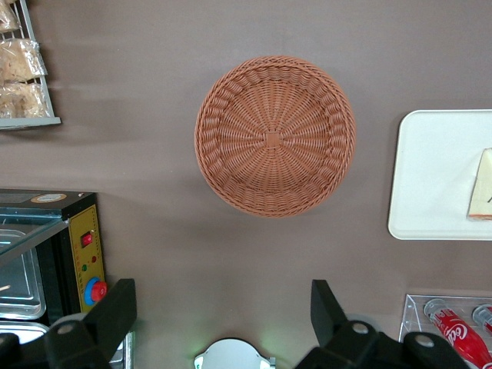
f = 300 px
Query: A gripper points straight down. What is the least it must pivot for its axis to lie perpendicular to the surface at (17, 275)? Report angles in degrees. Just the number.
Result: 7
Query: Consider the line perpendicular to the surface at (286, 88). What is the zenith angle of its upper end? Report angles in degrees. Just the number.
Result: 2
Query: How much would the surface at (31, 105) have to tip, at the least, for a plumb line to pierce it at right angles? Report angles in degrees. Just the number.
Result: 10
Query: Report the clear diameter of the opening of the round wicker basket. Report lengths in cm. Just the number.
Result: 27.4
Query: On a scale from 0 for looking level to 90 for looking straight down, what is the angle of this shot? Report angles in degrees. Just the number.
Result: 75
